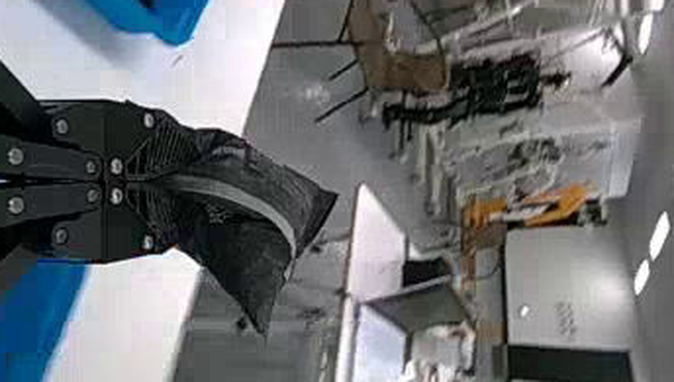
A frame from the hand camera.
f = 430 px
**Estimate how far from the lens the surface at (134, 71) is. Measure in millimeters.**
Around 466 mm

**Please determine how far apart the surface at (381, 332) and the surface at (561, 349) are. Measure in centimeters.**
Around 949.6 cm

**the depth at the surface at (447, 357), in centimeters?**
Around 136.3 cm

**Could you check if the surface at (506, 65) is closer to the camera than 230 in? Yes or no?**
Yes

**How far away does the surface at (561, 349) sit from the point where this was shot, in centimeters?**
Around 896.7 cm

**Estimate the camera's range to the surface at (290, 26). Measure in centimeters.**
Around 231.1 cm

